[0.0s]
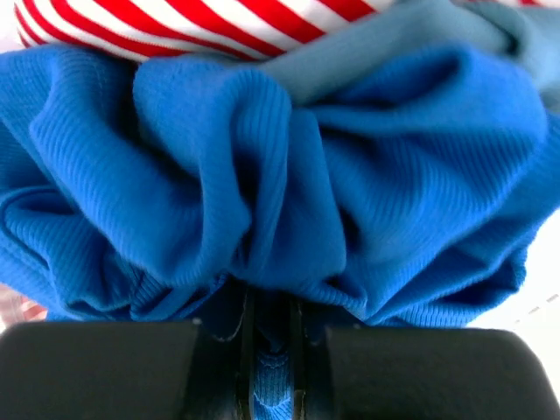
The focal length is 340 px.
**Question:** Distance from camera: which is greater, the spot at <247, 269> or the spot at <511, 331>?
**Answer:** spot at <247, 269>

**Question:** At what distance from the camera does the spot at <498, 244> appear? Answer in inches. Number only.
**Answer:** 4.6

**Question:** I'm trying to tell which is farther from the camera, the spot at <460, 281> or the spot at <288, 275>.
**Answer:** spot at <460, 281>

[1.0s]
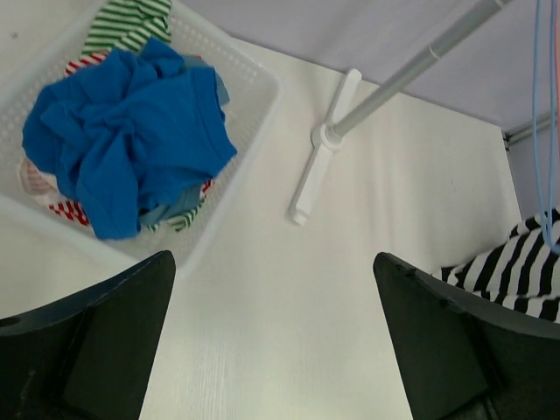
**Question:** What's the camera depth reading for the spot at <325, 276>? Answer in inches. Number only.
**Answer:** 22.0

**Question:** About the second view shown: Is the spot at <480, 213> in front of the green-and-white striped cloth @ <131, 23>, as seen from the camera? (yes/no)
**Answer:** No.

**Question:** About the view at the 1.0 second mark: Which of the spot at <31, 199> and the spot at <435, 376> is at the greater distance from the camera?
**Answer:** spot at <31, 199>

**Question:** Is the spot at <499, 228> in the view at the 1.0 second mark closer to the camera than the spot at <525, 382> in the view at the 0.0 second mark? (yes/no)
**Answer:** No.

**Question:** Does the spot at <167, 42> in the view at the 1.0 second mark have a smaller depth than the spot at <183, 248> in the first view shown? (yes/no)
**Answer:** No.

